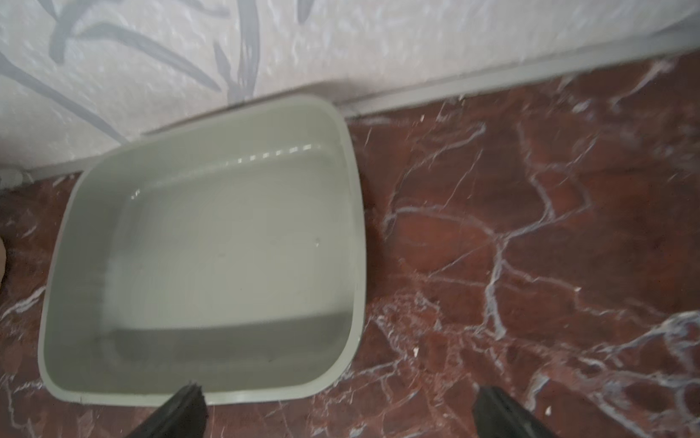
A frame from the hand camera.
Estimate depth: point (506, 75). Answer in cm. 31.3
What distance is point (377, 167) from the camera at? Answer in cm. 31.5
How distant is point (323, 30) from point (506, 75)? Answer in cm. 19.5
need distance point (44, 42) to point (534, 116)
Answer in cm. 50.4
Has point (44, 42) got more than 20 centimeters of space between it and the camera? Yes
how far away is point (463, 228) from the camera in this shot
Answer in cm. 27.3
